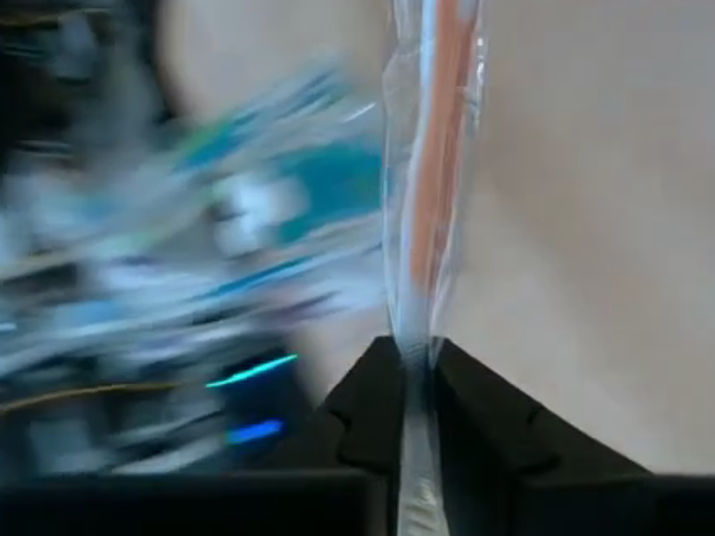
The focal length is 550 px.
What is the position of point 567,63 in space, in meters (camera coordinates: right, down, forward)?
(0.085, -0.083, 0.220)

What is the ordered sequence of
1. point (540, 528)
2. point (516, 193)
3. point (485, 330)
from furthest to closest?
1. point (485, 330)
2. point (516, 193)
3. point (540, 528)

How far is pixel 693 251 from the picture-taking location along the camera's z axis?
0.20m

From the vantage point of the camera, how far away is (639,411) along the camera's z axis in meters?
0.23

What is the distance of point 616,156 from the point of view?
0.699 feet

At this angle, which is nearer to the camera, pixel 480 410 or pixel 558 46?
pixel 480 410

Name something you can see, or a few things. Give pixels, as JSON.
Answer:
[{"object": "clear wrapper", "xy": [431, 171]}]

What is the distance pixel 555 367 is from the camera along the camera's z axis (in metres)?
0.26

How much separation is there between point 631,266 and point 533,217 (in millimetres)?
50

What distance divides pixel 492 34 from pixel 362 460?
23.3 centimetres

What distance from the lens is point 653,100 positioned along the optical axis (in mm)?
197

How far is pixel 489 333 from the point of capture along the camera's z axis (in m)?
0.29

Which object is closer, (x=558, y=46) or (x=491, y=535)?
(x=491, y=535)

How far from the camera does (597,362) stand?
242mm

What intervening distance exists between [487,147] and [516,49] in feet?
0.15

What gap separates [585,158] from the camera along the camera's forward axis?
22.4cm

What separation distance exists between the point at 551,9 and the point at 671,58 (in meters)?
0.06

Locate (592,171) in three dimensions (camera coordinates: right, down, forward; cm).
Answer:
(9.6, -4.0, 22.3)
